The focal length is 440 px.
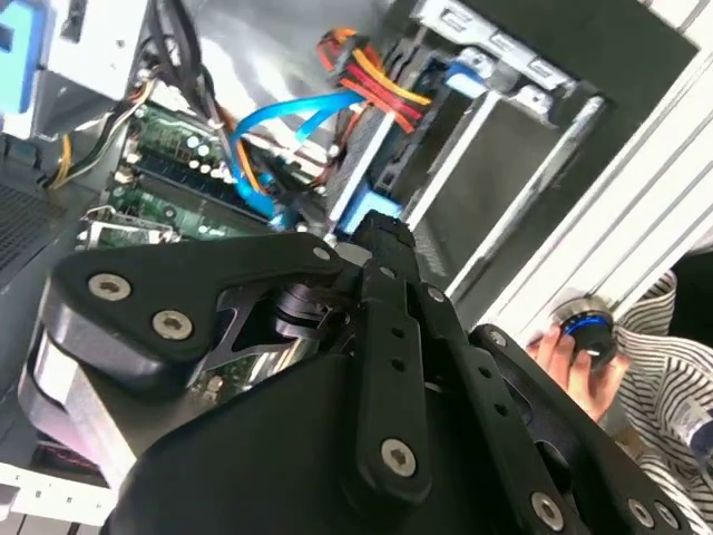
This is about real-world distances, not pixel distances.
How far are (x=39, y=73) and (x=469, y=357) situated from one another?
21.4cm

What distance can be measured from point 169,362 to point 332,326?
50 mm

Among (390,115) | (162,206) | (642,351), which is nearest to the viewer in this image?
(390,115)

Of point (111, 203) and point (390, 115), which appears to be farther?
point (111, 203)

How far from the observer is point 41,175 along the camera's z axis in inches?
14.11

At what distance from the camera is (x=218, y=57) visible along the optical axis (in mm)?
336

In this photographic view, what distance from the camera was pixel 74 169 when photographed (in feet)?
1.131

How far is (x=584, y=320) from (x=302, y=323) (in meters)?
0.449

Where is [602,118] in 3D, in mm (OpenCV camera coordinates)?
(116, -69, 205)

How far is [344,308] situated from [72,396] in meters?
0.061

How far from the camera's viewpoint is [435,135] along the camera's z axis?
22.4 centimetres

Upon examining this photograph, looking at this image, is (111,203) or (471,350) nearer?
(471,350)

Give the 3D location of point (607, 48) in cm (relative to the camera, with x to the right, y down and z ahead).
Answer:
(11.0, -9.4, 18.9)

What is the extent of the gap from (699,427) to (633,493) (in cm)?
74.0

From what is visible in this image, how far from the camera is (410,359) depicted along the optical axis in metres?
0.085

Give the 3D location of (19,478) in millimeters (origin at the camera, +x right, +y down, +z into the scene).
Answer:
(-241, 153, 314)

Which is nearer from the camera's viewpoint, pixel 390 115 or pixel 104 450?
pixel 104 450

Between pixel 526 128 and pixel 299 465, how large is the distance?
10.90 inches

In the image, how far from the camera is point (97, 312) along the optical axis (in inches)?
2.58

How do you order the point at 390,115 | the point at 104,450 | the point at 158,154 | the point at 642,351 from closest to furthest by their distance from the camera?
the point at 104,450
the point at 390,115
the point at 158,154
the point at 642,351

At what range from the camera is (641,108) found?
20.3 centimetres

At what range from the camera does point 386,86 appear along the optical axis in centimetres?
20.9

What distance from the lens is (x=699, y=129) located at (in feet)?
1.289
